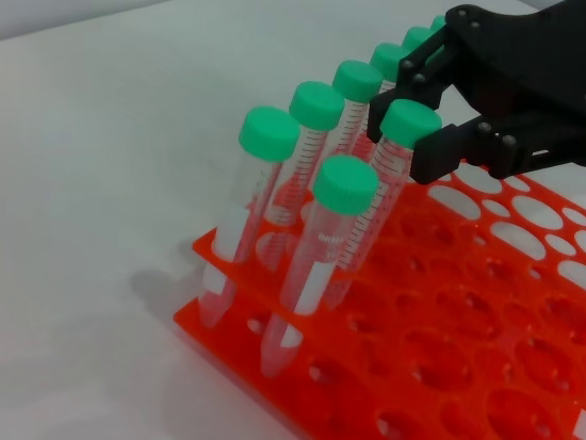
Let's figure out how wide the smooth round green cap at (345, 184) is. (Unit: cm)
To fit around the smooth round green cap at (345, 184), the fingers should spread 1.9 centimeters.

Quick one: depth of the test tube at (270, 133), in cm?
The z-distance from the camera to the test tube at (270, 133) is 22.2 centimeters.

